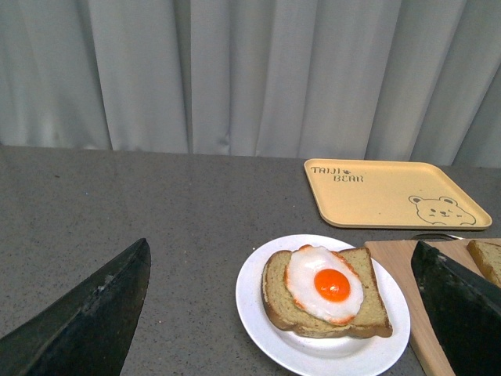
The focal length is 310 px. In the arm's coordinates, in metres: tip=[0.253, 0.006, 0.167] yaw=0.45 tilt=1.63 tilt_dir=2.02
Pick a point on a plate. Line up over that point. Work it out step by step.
Plate: pixel (258, 330)
Spot straight below the gripper: below the picture
Error right in the picture ≈ 0.007 m
Error up in the picture ≈ 0.151 m
Picture right, in the arm's axes = (cos(yaw), sin(yaw)) = (cos(0.45), sin(0.45)) = (0.900, 0.435)
Picture up, in the arm's axes = (-sin(yaw), cos(yaw)) = (-0.435, 0.900)
Move = error right × picture right + error up × picture up = 0.007 × (0.900, 0.435) + 0.151 × (-0.435, 0.900) = (-0.059, 0.139) m
New position = tip + move = (0.253, 0.006) + (-0.059, 0.139) = (0.194, 0.145) m
Length of the move = √((-0.059)² + 0.139²) = 0.151 m
Lined up before the move (within 0.02 m)? 0.151 ≥ 0.02, so no
